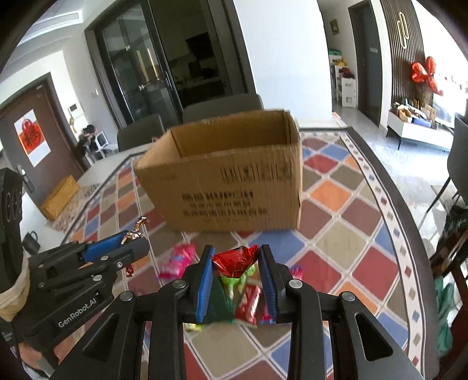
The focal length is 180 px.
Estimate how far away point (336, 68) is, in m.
2.349
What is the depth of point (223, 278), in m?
0.229
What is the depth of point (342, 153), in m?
0.397
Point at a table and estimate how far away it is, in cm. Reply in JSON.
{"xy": [336, 242], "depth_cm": 24.1}
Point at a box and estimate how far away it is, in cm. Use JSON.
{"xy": [228, 175], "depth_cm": 21.0}
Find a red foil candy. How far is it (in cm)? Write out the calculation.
Pixel: (235, 260)
Edges: (233, 248), (242, 275)
Span in the image = √((242 − 233)² + (275 − 248)²) = 28 px
Real span ≈ 1.8 cm
Depth = focal length × real span ÷ span in the image = 180 × 1.8 ÷ 28 = 11.6 cm
